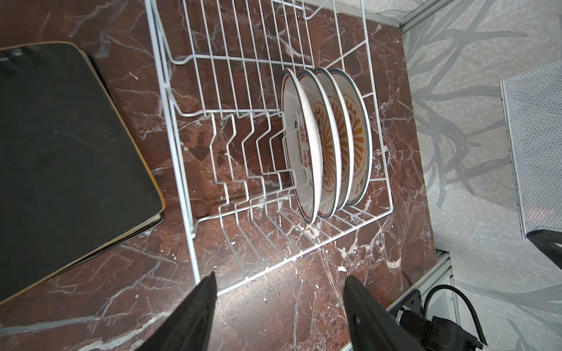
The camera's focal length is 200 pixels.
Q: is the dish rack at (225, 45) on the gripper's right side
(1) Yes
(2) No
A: (2) No
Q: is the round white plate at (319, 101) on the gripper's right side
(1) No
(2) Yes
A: (2) Yes
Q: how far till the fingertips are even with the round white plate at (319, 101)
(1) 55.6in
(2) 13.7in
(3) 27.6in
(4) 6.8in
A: (4) 6.8in
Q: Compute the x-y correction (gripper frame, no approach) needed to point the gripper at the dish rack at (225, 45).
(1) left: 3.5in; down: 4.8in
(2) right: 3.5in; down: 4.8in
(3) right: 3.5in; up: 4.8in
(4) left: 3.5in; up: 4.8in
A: (4) left: 3.5in; up: 4.8in
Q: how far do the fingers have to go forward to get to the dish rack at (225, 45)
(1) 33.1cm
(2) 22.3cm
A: (1) 33.1cm
